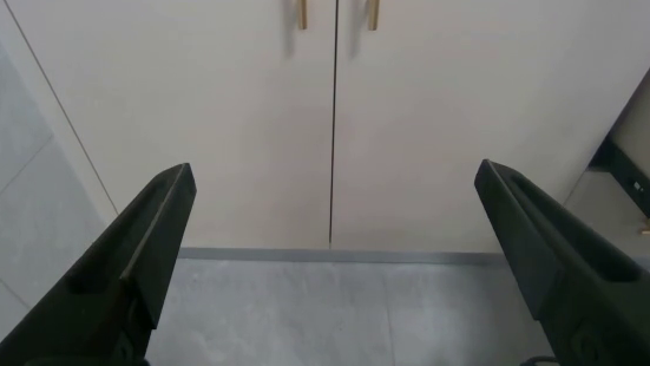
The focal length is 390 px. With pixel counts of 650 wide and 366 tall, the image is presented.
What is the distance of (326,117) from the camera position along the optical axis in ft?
1.808

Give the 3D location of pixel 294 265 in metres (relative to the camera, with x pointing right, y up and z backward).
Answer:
(-0.069, -0.182, -0.853)

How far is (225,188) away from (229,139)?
104 mm

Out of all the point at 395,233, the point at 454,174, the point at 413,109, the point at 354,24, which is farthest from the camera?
the point at 395,233

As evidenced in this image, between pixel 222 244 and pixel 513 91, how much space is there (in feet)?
1.848

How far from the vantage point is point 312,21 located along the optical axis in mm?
458

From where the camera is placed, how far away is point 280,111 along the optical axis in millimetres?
544

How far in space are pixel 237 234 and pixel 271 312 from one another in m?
0.183

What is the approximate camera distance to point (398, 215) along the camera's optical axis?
690mm

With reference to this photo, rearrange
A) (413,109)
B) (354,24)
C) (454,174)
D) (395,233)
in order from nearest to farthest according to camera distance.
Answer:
1. (354,24)
2. (413,109)
3. (454,174)
4. (395,233)

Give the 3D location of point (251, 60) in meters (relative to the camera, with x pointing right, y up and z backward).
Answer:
(-0.094, 0.156, -0.492)

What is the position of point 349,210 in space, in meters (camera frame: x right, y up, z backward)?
(0.043, -0.049, -0.685)

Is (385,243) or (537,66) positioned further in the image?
(385,243)

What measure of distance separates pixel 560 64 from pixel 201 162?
517 millimetres

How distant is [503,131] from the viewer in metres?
0.564

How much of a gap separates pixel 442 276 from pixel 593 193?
1.094 feet

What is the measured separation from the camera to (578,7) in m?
0.444

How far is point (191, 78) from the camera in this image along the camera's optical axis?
50.9 centimetres

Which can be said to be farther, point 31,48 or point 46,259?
point 46,259

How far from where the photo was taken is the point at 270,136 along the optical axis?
575 mm

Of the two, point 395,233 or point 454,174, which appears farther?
point 395,233

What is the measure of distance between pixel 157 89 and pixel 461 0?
0.398 m

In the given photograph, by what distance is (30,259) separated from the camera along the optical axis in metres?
0.532
